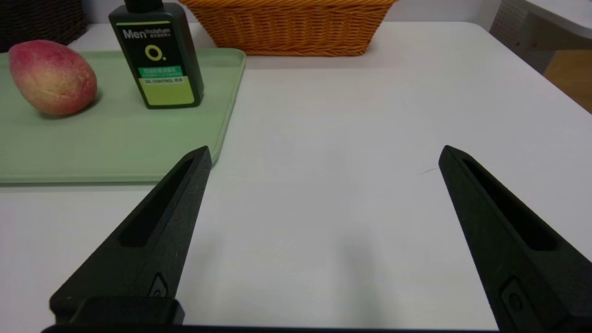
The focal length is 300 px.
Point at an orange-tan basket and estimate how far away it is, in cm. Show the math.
Position in the image: (264, 27)
Opposite edges: (204, 27), (377, 27)
Span in the image = 377 - 204 = 173 px
Physical span ≈ 23.9 cm
Depth = focal length * physical span / span in the image = 300 * 23.9 / 173 = 41.4 cm
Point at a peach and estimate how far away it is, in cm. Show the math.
Position in the image: (52, 73)
Opposite edges: (49, 41), (57, 114)
Span in the image = sqrt((57 - 49)^2 + (114 - 41)^2) = 73 px
Physical span ≈ 7.5 cm
Depth = focal length * physical span / span in the image = 300 * 7.5 / 73 = 30.8 cm
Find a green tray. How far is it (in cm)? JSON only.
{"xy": [120, 142], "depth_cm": 29.9}
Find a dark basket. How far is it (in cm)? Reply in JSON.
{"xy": [50, 20], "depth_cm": 45.6}
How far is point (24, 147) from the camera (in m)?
0.294
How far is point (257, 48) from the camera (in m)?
0.441
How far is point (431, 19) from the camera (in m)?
0.563
